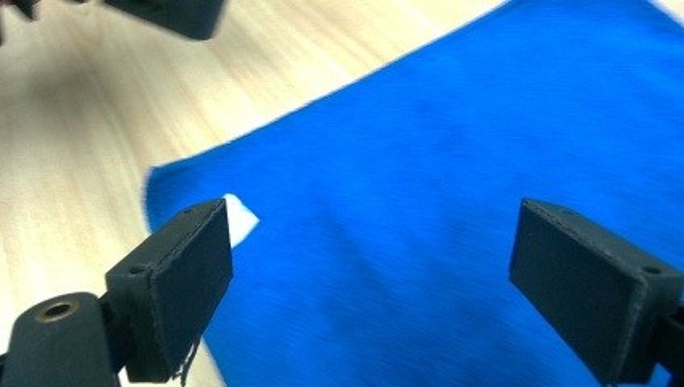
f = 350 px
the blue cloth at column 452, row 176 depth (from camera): 158 millimetres
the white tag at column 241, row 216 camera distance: 155 millimetres
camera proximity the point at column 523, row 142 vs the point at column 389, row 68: The point at column 523, row 142
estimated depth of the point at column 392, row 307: 130 millimetres
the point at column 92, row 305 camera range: 59 millimetres
